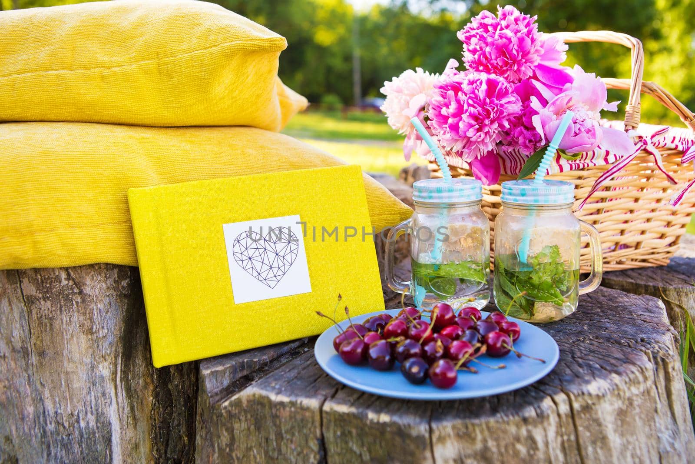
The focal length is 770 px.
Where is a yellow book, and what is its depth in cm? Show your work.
Location: (251, 259)
Opposite edges: (142, 285), (372, 230)
Span in pixels = sqrt((372 - 142)**2 + (285 - 230)**2) = 236 px
Physical span ~ 23.8 cm
Distance = focal length * physical span / span in pixels = 770 * 23.8 / 236 = 77.7 cm
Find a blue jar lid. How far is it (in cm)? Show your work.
Location: (537, 192)
Opposite edges: (502, 191), (573, 192)
Span in pixels = sqrt((573 - 502)**2 + (192 - 191)**2) = 71 px
Physical span ~ 6.8 cm
Distance = focal length * physical span / span in pixels = 770 * 6.8 / 71 = 73.7 cm
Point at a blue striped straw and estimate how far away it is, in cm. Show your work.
Location: (540, 178)
Opposite edges: (519, 259), (568, 111)
Span in pixels = sqrt((568 - 519)**2 + (259 - 111)**2) = 156 px
Physical span ~ 15.2 cm
Distance = focal length * physical span / span in pixels = 770 * 15.2 / 156 = 75.0 cm
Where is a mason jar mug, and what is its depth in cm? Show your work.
Location: (541, 252)
Opposite edges: (538, 182), (545, 321)
Span in pixels = sqrt((545 - 538)**2 + (321 - 182)**2) = 139 px
Physical span ~ 13.8 cm
Distance = focal length * physical span / span in pixels = 770 * 13.8 / 139 = 76.4 cm
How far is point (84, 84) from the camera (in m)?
0.80
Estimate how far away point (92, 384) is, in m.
0.78
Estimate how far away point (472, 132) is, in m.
0.78
